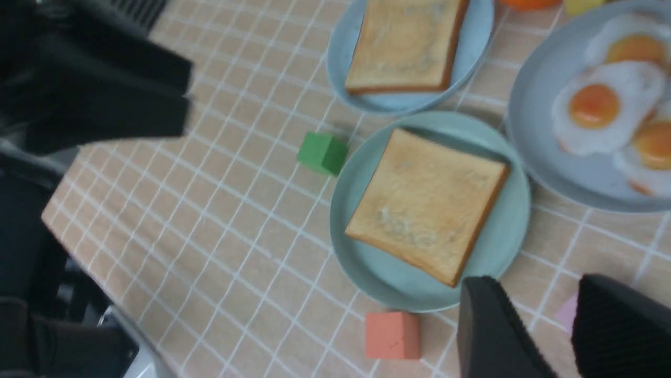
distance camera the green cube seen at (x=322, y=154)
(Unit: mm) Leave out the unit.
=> 482
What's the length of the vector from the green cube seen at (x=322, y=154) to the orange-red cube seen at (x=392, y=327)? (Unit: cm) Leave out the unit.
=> 19
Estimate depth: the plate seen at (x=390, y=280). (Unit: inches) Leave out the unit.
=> 17
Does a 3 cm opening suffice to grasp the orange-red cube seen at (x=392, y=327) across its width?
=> No.
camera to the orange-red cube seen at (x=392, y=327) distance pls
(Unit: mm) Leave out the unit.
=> 385
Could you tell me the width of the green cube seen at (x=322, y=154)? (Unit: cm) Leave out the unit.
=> 5
